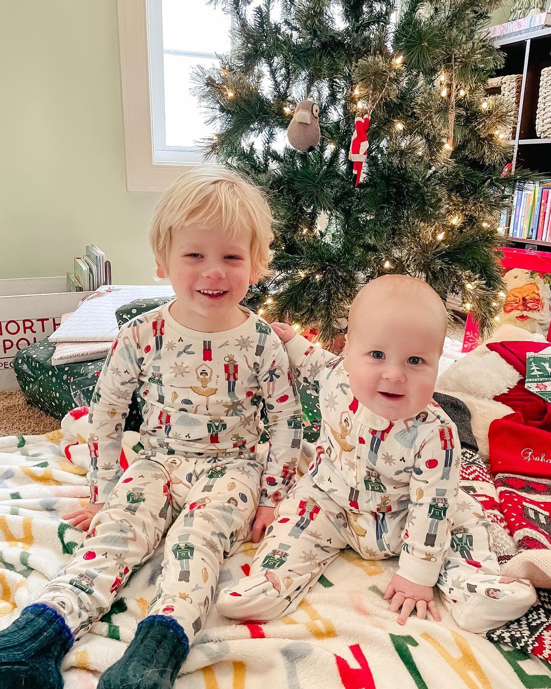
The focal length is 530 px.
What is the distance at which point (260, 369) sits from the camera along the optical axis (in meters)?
1.01

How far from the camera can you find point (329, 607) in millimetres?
809

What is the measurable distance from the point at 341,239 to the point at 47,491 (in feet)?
3.10

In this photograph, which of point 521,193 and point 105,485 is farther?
point 521,193

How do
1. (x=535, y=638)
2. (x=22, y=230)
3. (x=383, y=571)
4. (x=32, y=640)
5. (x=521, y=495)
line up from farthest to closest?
(x=22, y=230) → (x=521, y=495) → (x=383, y=571) → (x=535, y=638) → (x=32, y=640)

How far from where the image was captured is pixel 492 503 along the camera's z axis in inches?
42.0

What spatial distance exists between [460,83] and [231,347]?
952 mm

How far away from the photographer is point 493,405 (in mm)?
1376

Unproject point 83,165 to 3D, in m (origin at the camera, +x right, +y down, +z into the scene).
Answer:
(-0.77, -0.71, 2.13)

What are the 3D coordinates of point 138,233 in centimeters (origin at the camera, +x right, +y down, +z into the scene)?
(-58, -47, 227)

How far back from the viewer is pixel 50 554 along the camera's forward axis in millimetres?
898

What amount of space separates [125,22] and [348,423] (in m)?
1.90

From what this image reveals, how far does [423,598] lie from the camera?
82 centimetres

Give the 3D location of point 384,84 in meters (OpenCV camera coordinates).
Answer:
(0.26, -0.61, 1.27)

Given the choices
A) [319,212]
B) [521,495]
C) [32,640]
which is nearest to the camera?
[32,640]

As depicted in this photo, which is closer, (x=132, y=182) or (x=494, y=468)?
(x=494, y=468)

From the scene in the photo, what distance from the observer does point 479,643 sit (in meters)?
0.76

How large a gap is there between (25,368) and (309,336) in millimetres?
841

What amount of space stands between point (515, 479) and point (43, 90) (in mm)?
2052

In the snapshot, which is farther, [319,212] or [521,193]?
[521,193]

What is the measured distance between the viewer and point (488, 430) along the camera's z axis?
1311 millimetres

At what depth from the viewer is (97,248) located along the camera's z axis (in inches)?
85.2

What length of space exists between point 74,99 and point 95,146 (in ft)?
0.58
